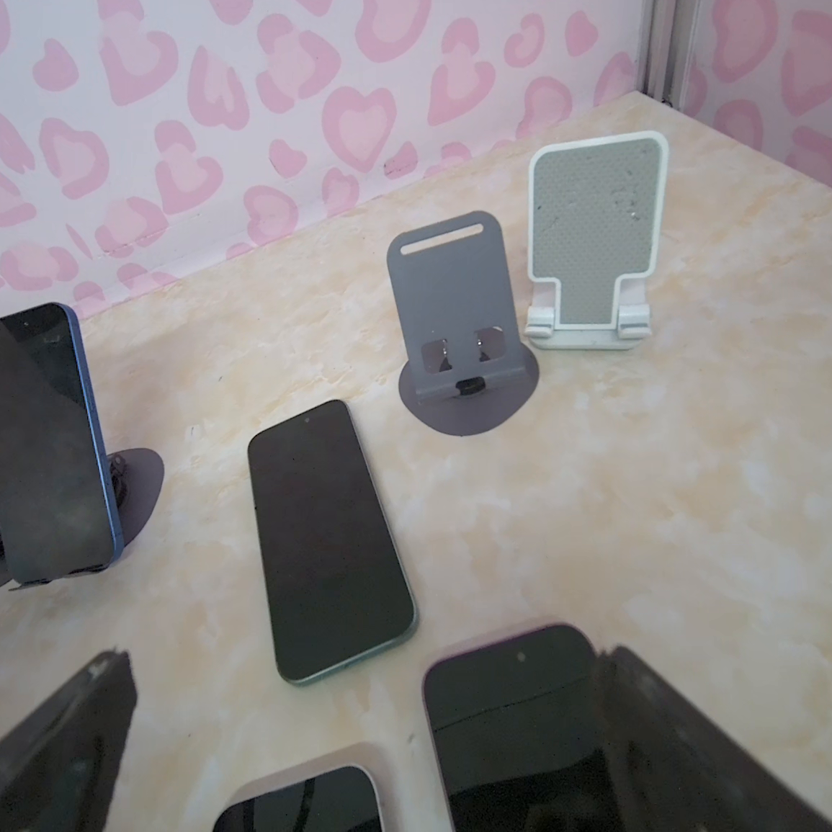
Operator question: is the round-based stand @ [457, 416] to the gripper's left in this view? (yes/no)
no
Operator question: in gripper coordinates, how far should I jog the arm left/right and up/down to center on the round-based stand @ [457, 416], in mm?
Move 62 mm right and 52 mm down.
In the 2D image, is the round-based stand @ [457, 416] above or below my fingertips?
In the 2D image, the round-based stand @ [457, 416] is above the fingertips.
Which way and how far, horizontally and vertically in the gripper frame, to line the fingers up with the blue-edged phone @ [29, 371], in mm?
Go 189 mm left and 25 mm down.
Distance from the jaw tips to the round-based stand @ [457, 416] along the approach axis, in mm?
Something like 195 mm.
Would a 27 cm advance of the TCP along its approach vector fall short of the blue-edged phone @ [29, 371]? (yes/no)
no
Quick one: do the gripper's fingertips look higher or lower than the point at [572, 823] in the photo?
In the photo, the gripper's fingertips appear higher than the point at [572, 823].
